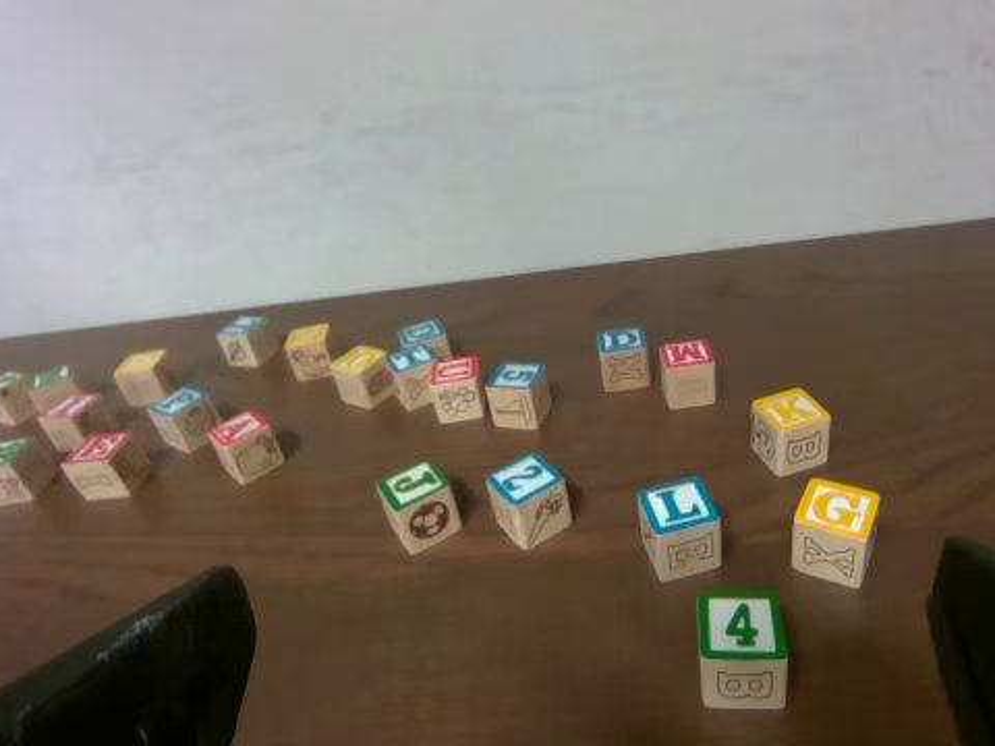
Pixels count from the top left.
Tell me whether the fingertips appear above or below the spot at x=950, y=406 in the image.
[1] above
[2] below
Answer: 2
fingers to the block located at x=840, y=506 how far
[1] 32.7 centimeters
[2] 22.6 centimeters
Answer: 2
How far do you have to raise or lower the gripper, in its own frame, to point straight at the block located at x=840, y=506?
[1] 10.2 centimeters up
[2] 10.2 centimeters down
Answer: 2
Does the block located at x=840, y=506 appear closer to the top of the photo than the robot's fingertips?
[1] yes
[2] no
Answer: 1
